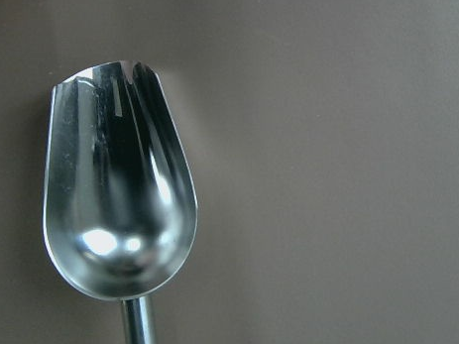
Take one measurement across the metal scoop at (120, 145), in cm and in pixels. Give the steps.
Actual size ≈ 14.9 cm
Edge pixels: (120, 61), (120, 299)
Size in the image = 299 - 61 = 238 px
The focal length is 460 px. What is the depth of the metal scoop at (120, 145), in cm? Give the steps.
Depth = focal length * actual size / size in the image = 460 * 14.9 / 238 = 28.8 cm
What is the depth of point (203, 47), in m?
0.309
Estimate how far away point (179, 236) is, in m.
0.289
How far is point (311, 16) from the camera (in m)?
0.304
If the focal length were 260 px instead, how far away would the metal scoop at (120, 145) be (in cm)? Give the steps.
Depth = focal length * actual size / size in the image = 260 * 14.9 / 238 = 16.3 cm
